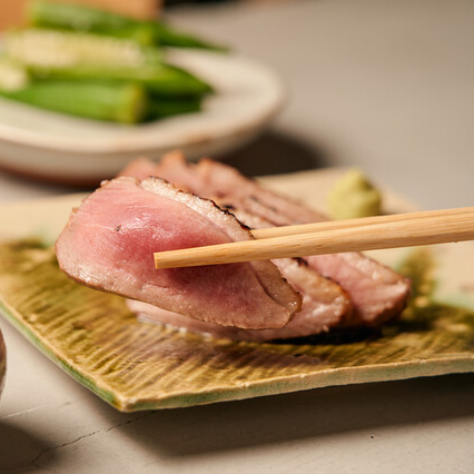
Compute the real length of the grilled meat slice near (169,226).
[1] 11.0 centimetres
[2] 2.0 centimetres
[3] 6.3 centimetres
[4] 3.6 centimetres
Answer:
3
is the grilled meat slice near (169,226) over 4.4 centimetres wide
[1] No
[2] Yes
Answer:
1
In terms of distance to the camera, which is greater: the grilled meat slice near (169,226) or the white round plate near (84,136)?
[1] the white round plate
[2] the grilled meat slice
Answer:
1
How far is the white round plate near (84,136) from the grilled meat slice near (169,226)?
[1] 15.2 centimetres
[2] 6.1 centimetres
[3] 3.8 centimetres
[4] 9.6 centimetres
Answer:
1
